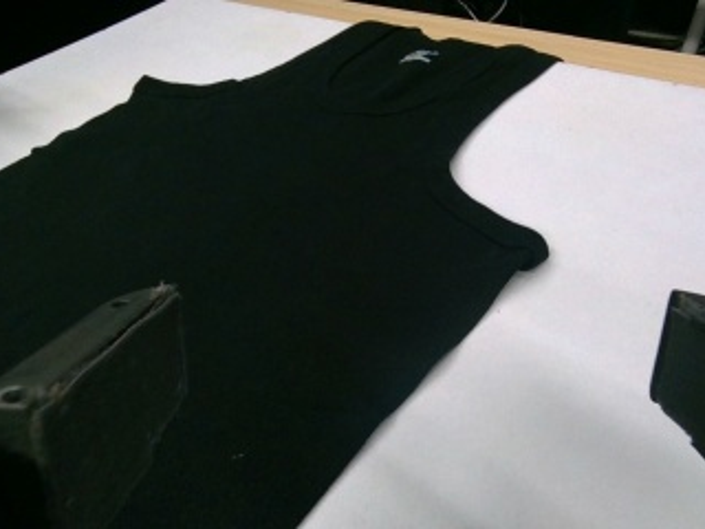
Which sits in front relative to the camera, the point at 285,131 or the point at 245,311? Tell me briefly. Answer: The point at 245,311 is closer.
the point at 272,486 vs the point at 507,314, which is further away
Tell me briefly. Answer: I'd go with the point at 507,314.
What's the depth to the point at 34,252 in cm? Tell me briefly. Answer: 30.5 centimetres.
